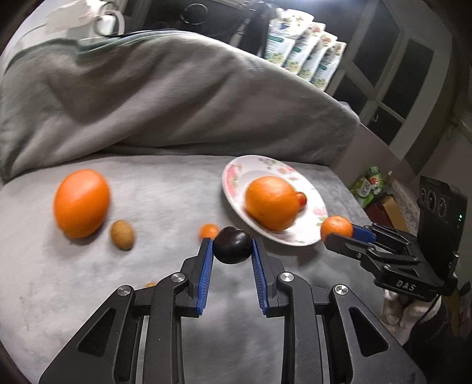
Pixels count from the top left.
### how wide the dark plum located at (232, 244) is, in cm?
2.6 cm.

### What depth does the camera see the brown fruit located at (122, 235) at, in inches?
5.9 in.

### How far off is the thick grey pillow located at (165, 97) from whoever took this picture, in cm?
21.2 cm.

